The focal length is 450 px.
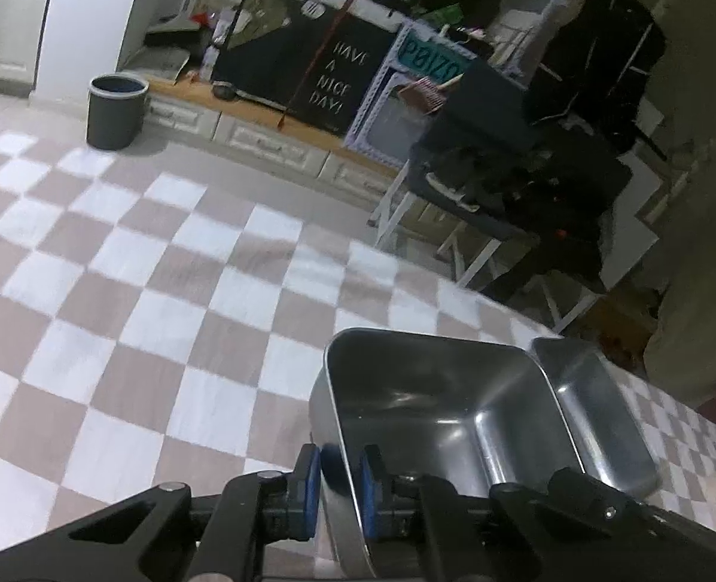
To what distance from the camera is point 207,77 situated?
1670 mm

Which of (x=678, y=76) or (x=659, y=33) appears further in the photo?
(x=678, y=76)

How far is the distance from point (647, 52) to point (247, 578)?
193.7cm

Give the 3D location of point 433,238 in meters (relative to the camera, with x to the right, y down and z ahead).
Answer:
(0.337, -0.235, 1.968)

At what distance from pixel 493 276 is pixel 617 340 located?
3.956ft

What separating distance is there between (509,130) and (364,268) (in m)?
1.44

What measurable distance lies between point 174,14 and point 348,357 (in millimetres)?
2153

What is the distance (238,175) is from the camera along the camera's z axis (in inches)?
67.63

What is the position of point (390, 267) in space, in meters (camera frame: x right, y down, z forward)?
(0.024, -0.018, 0.340)

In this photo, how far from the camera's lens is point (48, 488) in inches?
5.24

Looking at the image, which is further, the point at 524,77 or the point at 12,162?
the point at 524,77

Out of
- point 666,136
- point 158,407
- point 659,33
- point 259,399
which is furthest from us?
point 666,136

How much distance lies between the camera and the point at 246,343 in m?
0.23

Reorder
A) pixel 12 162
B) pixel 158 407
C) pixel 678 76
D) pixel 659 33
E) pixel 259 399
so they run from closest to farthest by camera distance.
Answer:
pixel 158 407, pixel 259 399, pixel 12 162, pixel 659 33, pixel 678 76

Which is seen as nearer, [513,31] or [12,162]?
[12,162]

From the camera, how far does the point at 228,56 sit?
5.209 ft

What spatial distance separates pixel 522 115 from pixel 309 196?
91.0cm

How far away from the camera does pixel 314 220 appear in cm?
172.2

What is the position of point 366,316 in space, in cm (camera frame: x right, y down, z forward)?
(0.6, 1.7, 29.1)

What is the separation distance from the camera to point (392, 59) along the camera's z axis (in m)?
1.52

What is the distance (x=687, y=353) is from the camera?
199.8 cm

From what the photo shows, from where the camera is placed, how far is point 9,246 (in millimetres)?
199

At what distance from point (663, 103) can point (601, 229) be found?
2.189 ft
